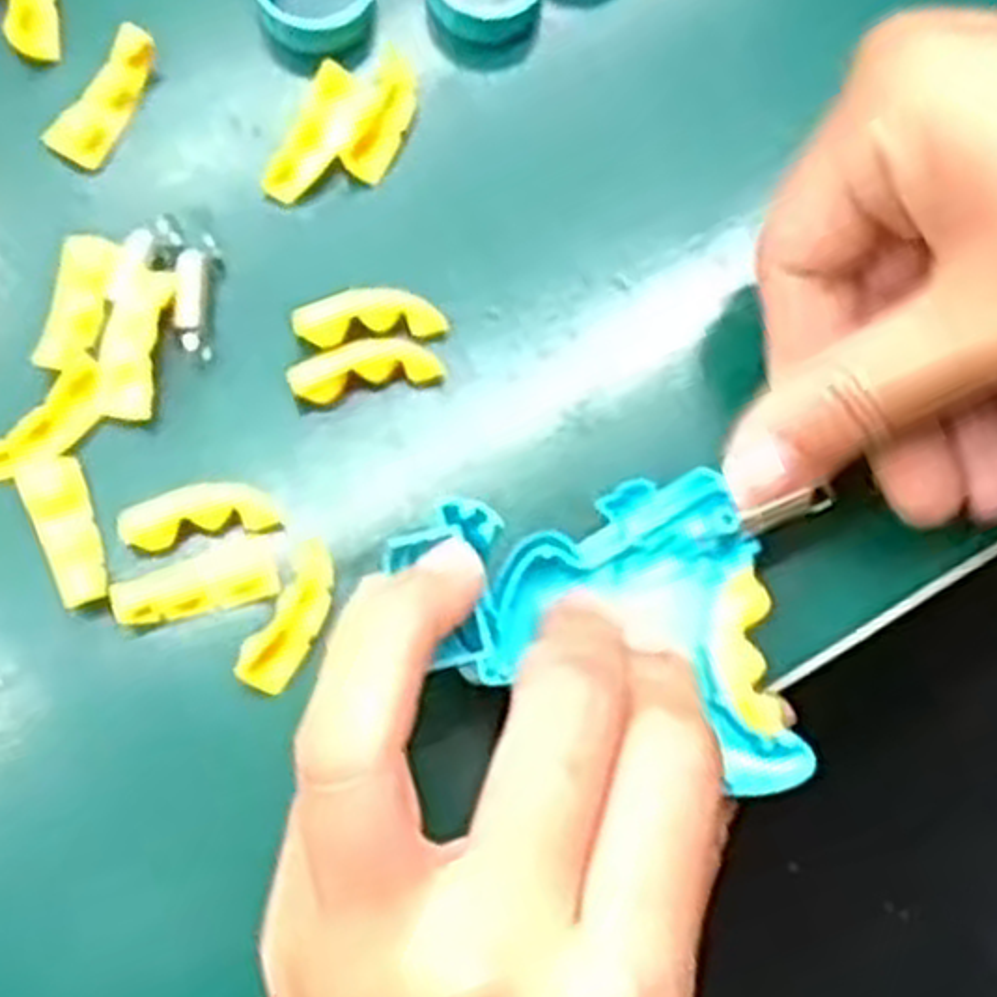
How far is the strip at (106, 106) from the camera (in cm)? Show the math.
Edge pixels: (152, 37), (64, 161)
True size ≈ 3.1 cm
Apparent size = sqrt((152 - 64)^2 + (161 - 37)^2) = 152 px
Focal length ≈ 1450 px
Depth = focal length * true size / apparent size = 1450 * 3.1 / 152 = 29.6 cm
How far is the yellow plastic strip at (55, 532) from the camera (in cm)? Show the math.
Edge pixels: (40, 457), (96, 604)
True size ≈ 3.0 cm
Apparent size = sqrt((96 - 40)^2 + (604 - 457)^2) = 157 px
Depth = focal length * true size / apparent size = 1450 * 3.0 / 157 = 27.7 cm
